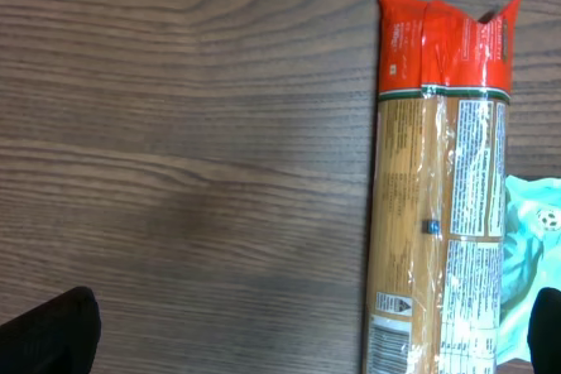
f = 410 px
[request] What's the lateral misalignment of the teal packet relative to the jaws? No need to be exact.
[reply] right by 0.15 meters
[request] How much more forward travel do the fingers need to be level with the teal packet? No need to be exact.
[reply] 0.13 meters
